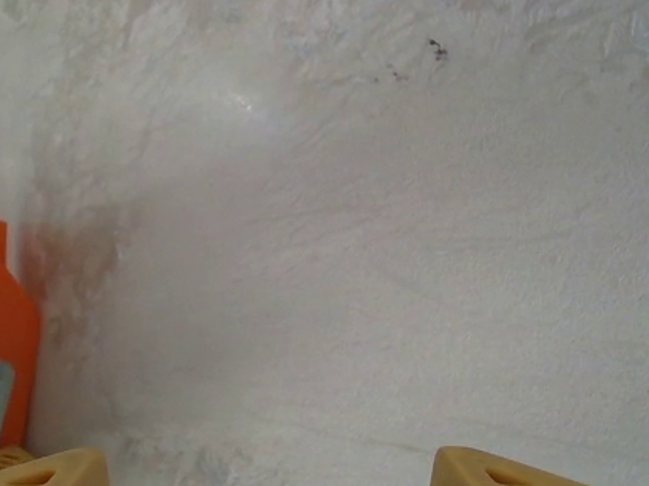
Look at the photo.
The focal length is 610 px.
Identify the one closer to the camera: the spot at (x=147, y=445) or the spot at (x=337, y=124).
The spot at (x=337, y=124).
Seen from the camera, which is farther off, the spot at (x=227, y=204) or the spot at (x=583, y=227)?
The spot at (x=227, y=204).
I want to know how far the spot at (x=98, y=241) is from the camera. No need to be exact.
Around 32 cm.
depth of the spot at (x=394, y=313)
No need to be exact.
Around 22 cm.
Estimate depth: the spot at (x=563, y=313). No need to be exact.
Around 19 cm.
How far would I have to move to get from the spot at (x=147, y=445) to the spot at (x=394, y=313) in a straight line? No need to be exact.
Around 14 cm.
